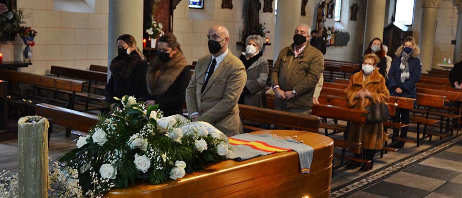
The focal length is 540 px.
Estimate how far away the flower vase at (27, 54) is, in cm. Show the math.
Opposite edges: (27, 45), (27, 62)
Real span ≈ 28.8 cm
Apparent span = 62 - 45 = 17 px
Depth = focal length × real span / apparent span = 540 × 28.8 / 17 = 914.8 cm
